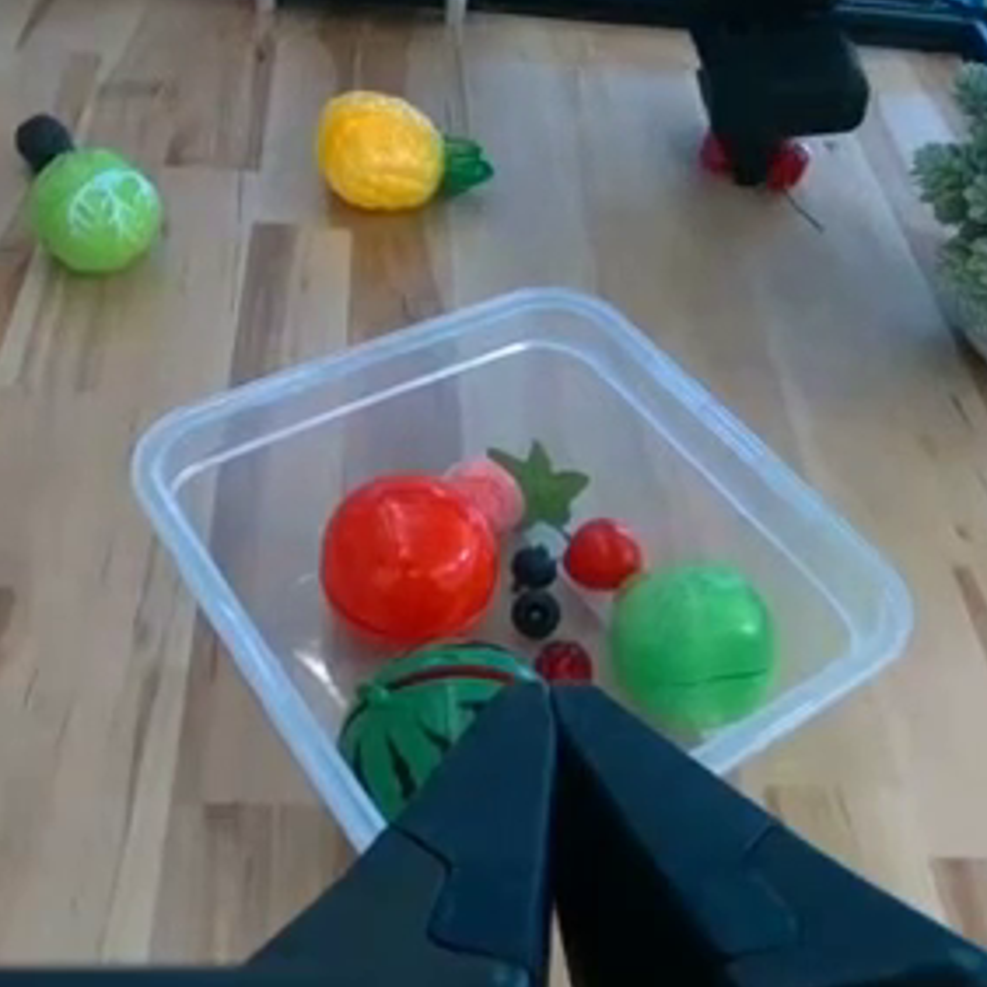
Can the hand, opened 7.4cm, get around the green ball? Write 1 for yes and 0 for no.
1
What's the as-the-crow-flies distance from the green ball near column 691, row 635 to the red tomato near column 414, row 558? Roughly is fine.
8cm
